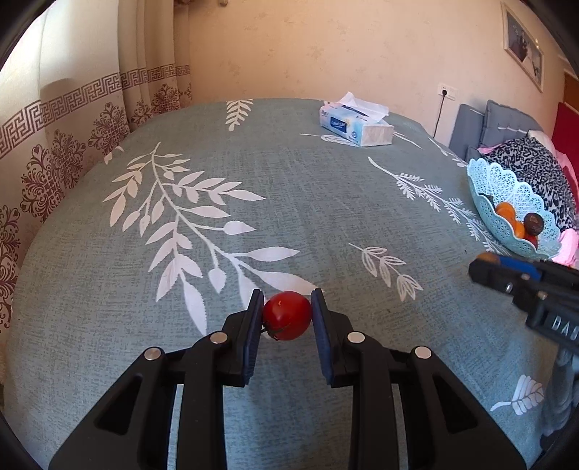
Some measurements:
The grey-green leaf-print tablecloth at (253, 174) has a depth from the camera of 26.7 cm.
For the red tomato at (287, 315) versus the spot at pixel (134, 221), the deeper object is the spot at pixel (134, 221).
In this photo, of the spot at pixel (308, 214) and the spot at pixel (129, 130), the one closer to the camera is the spot at pixel (308, 214).
The spot at pixel (421, 146) and the spot at pixel (452, 108) differ in depth, and the closer of them is the spot at pixel (421, 146).
Between the red tomato at (287, 315) and the grey-green leaf-print tablecloth at (253, 174), the distance is 20.2 cm.
